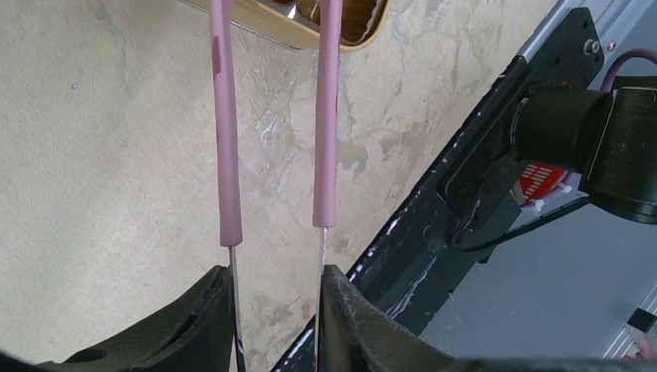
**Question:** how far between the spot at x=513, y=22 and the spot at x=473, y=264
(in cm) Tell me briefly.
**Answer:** Close to 21.1 cm.

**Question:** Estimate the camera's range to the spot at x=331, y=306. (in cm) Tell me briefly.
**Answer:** About 10.5 cm from the camera.

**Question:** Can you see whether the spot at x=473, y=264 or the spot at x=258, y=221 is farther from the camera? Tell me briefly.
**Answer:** Looks like the spot at x=473, y=264.

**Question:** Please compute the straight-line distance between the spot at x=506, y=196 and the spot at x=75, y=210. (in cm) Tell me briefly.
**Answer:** Looks like 34.8 cm.

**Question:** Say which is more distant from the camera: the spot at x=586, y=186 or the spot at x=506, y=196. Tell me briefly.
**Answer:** It's the spot at x=506, y=196.

